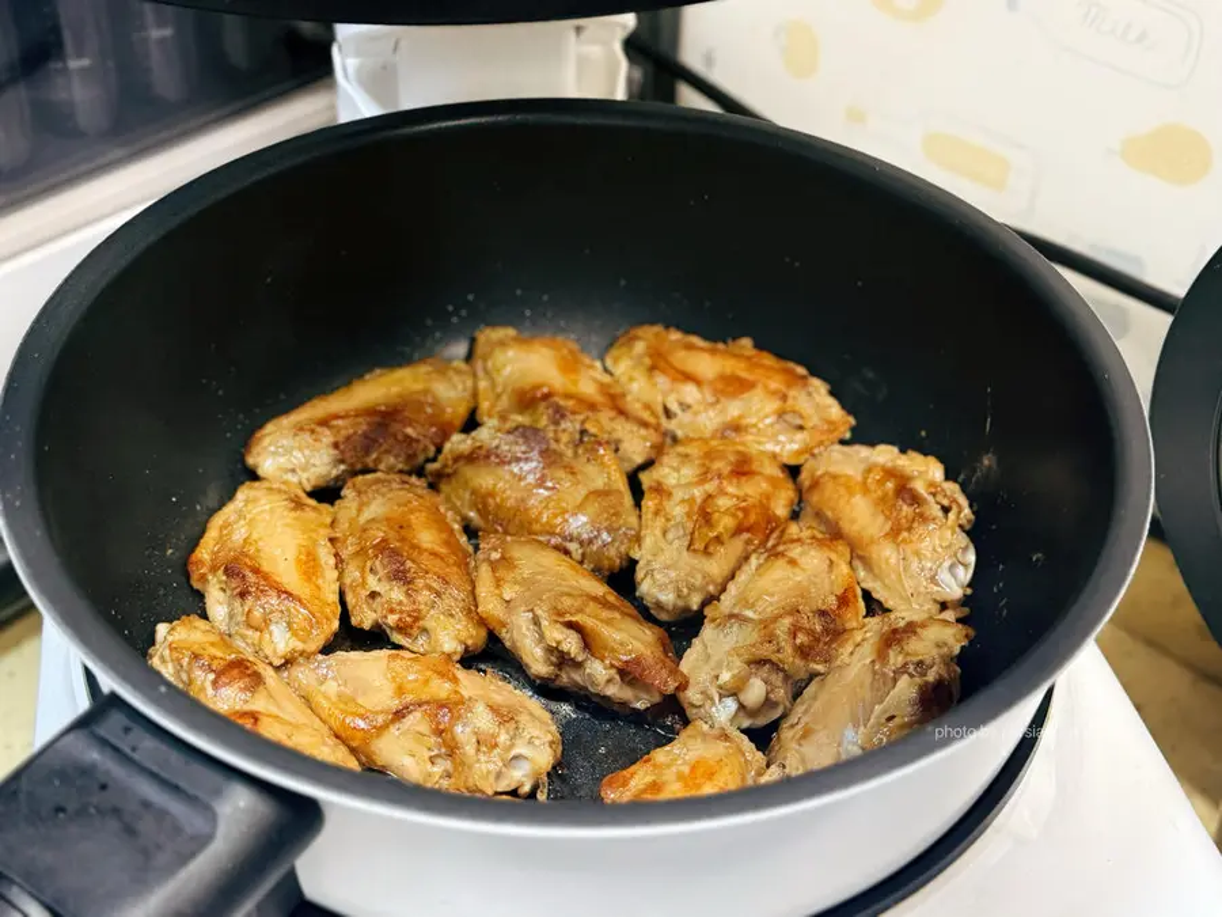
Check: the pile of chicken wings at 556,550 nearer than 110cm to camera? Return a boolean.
True
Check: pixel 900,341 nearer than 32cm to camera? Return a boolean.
False
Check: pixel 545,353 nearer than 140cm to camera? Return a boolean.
True
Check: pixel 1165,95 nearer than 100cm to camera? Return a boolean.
True
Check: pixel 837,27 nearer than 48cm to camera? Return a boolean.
False
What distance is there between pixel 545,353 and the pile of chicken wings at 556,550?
distance from pixel 545,353 to the pile of chicken wings at 556,550 is roughly 2.9in
